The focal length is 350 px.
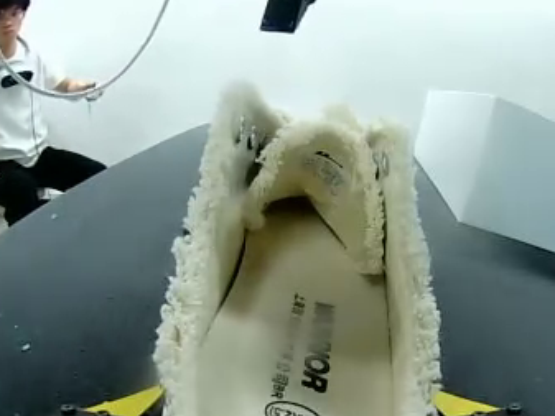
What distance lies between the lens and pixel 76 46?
1372mm

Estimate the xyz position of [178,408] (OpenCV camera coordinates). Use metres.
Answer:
(-0.023, 0.043, 0.065)

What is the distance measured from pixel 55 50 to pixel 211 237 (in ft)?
6.227

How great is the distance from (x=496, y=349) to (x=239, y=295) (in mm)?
144

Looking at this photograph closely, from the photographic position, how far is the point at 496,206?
311 mm

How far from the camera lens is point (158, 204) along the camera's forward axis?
27.4cm

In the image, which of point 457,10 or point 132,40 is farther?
point 132,40

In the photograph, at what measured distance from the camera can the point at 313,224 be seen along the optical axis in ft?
0.548

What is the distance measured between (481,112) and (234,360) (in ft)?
1.124

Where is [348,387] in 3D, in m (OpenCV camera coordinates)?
(0.021, 0.053, 0.092)

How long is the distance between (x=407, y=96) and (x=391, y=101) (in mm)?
71

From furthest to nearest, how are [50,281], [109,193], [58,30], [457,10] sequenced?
[58,30]
[457,10]
[109,193]
[50,281]

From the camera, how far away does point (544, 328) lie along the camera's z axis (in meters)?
0.173

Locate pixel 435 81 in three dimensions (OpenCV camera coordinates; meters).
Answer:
(0.610, -0.530, 1.220)

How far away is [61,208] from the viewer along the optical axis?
25.7 centimetres

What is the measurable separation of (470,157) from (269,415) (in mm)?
345

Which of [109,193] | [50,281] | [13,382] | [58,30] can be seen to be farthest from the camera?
[58,30]

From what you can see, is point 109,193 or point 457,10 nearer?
point 109,193

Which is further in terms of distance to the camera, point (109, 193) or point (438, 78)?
point (438, 78)

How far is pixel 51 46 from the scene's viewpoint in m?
1.366

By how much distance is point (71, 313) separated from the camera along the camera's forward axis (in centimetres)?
14.4

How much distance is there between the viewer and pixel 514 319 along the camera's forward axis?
0.588ft

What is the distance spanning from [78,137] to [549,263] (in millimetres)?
1874
